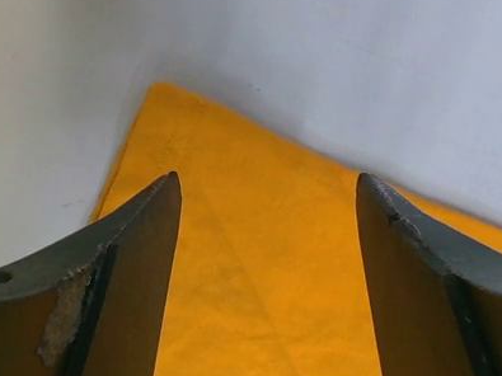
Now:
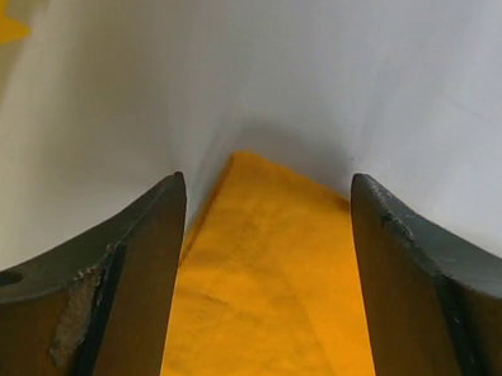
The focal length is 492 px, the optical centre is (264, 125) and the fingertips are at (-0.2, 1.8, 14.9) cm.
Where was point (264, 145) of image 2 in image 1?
[179, 76]
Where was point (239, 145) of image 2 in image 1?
[156, 76]
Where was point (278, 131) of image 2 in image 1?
[191, 63]
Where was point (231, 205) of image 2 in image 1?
[151, 130]
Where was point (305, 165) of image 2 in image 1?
[213, 91]
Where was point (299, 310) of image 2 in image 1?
[220, 233]
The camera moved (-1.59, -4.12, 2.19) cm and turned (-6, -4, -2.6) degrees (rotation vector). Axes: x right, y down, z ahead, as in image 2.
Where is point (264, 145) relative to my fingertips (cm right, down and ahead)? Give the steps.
Same point in image 1: (179, 76)
Lens distortion: small
Without the rotation = (179, 76) rotated by (6, 4, 2.6) degrees = (216, 21)
Parallax in y = 21 - 145 = -124 px
Pixels from centre = 21 - 125 = -104 px
Depth = (focal length * move down - pixels from centre * move ahead) / parallax = (492 * (-4.12) - (-104) * 2.19) / (-124) = (-2027.04 - (-227.76)) / (-124) = -1799.28 / (-124) = 14.5 cm
Right of the camera = (x - centre x) * depth / focal length = (264 - 264) * 14.5 / 492 = 0.0 cm
Down from the camera = (y - centre y) * depth / focal length = (145 - 125) * 14.5 / 492 = 0.6 cm
From the fingertips = (right, down, depth) - fingertips = (0.0, 0.6, 14.5) - (-0.2, 1.8, 14.9) = (0.2, -1.2, -0.4) cm
Between the fingers? maybe
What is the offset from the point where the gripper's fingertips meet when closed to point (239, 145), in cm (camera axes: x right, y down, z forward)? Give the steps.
Same point in image 1: (156, 76)
Lens distortion: small
Without the rotation = (156, 76) rotated by (6, 4, 2.6) degrees = (194, 20)
Parallax in y = 20 - 145 = -125 px
Pixels from centre = 20 - 125 = -105 px
Depth = (focal length * move down - pixels from centre * move ahead) / parallax = (492 * (-4.12) - (-105) * 2.19) / (-125) = (-2027.04 - (-229.95)) / (-125) = -1797.09 / (-125) = 14.4 cm
Right of the camera = (x - centre x) * depth / focal length = (239 - 264) * 14.4 / 492 = -0.7 cm
Down from the camera = (y - centre y) * depth / focal length = (145 - 125) * 14.4 / 492 = 0.6 cm
From the fingertips = (right, down, depth) - fingertips = (-0.7, 0.6, 14.4) - (-0.2, 1.8, 14.9) = (-0.5, -1.2, -0.5) cm
Between the fingers? maybe
